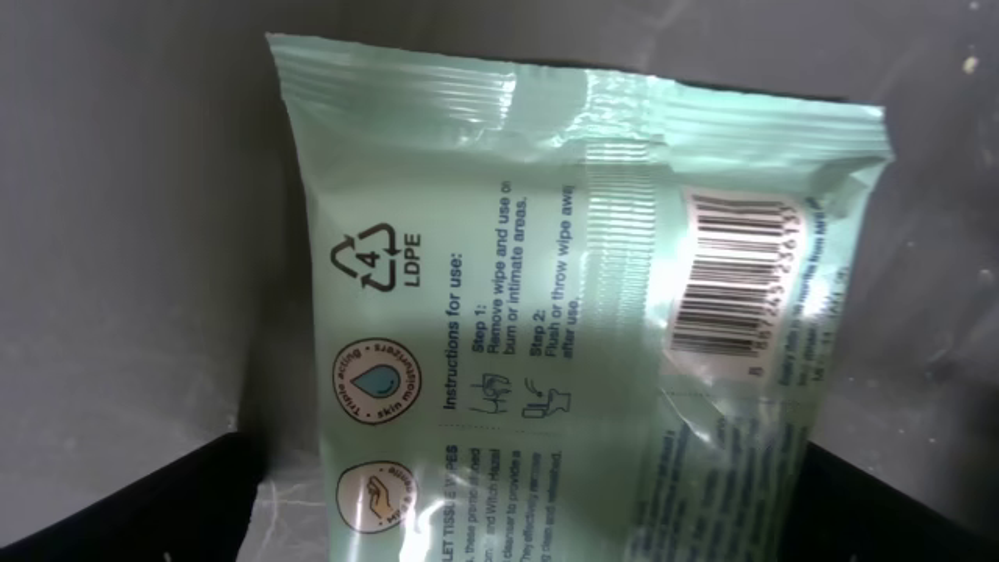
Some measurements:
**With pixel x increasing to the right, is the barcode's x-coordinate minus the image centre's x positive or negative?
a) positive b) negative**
a) positive

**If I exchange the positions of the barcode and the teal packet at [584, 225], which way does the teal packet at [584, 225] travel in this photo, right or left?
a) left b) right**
b) right

